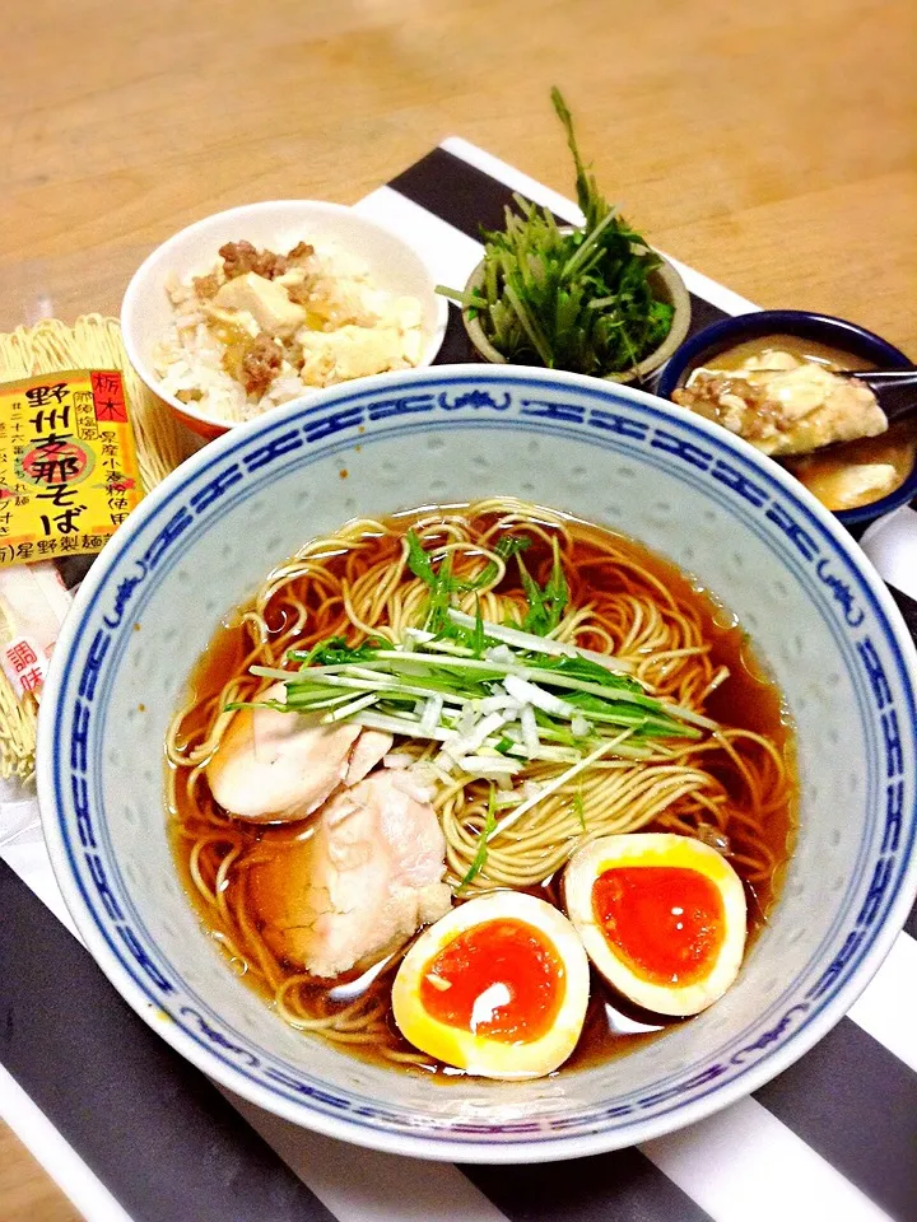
The width across the small ceramic bowl @ (x=274, y=236) works out to 4 in.
Along its longest axis, the mizuna greens garnish @ (x=488, y=691) measures 5 in.
Of the mizuna greens garnish @ (x=488, y=691) and the small ceramic bowl @ (x=274, y=236), the one nearer the lens is the mizuna greens garnish.
